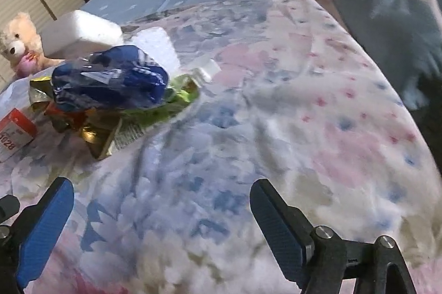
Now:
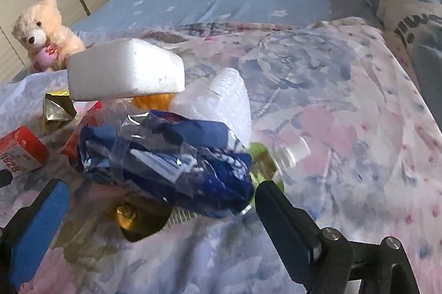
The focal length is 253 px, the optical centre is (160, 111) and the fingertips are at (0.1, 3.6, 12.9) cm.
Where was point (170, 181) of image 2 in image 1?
[105, 84]
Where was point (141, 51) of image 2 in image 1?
[82, 17]
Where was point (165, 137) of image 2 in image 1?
[103, 64]
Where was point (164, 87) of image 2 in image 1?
[104, 40]
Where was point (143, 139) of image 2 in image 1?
[89, 67]
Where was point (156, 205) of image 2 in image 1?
[107, 117]
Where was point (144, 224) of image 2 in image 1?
[103, 137]
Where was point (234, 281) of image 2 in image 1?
[174, 168]
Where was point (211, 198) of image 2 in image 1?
[132, 88]
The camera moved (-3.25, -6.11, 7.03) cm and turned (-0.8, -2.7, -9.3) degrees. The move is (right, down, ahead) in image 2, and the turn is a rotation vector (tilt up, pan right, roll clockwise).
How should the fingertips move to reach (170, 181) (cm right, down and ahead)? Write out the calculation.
In image 1: (105, 84)
Lens distortion: small
With the camera's turn undone = (105, 84) rotated by (0.8, 2.7, 9.3) degrees = (123, 73)
Parallax in y = 73 - 181 = -108 px
Pixels from centre = 73 - 111 = -38 px
Depth = (focal length * move down - pixels from centre * move ahead) / parallax = (253 * (-6.11) - (-38) * 7.03) / (-108) = (-1545.83 - (-267.14)) / (-108) = -1278.69 / (-108) = 11.8 cm
Right of the camera = (x - centre x) * depth / focal length = (170 - 160) * 11.8 / 253 = 0.5 cm
Down from the camera = (y - centre y) * depth / focal length = (181 - 111) * 11.8 / 253 = 3.3 cm
From the fingertips = (right, down, depth) - fingertips = (0.5, 3.3, 11.8) - (0.1, 3.6, 12.9) = (0.4, -0.3, -1.1) cm
If I closed now, would that point be between the fingertips? yes
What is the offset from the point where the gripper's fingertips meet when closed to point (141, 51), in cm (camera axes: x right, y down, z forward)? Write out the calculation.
In image 1: (82, 17)
Lens distortion: too large to triangulate
Depth by eye ≈ 12.8 cm
Right of the camera = (x - centre x) * depth / focal length = (141 - 160) * 12.8 / 253 = -1.0 cm
Down from the camera = (y - centre y) * depth / focal length = (51 - 111) * 12.8 / 253 = -3.0 cm
From the fingertips = (right, down, depth) - fingertips = (-1.0, -3.0, 12.8) - (0.1, 3.6, 12.9) = (-1.1, -6.6, -0.1) cm
If I closed now, would that point be between the fingertips? no
